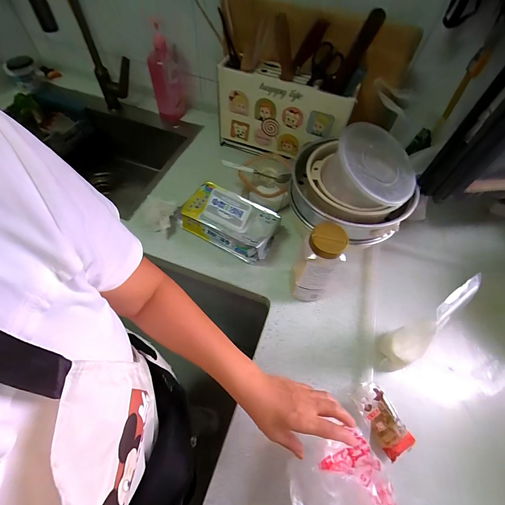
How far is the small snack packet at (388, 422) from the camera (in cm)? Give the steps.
Endpoints: (358, 385), (404, 452)
Physical span ≈ 14.3 cm
Span in the image = sqrt((404 - 358)^2 + (452 - 385)^2) = 81 px
Focal length ≈ 270 px
Depth = focal length * physical span / span in the image = 270 * 14.3 / 81 = 47.7 cm
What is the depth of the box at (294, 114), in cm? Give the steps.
Endpoints: (217, 80), (348, 121)
Physical span ≈ 37.8 cm
Span in the image = sqrt((348 - 217)^2 + (121 - 80)^2) = 137 px
Depth = focal length * physical span / span in the image = 270 * 37.8 / 137 = 74.5 cm
